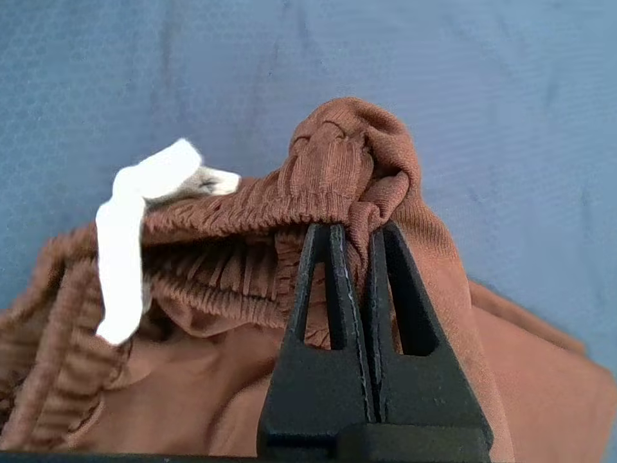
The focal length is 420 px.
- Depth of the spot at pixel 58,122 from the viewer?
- 243 millimeters
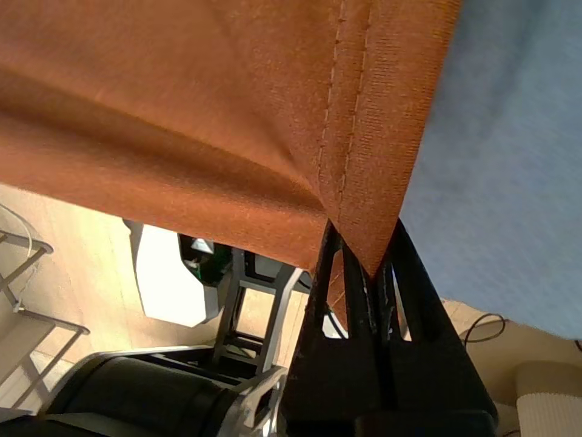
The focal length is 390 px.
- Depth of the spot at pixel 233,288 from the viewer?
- 782 millimeters
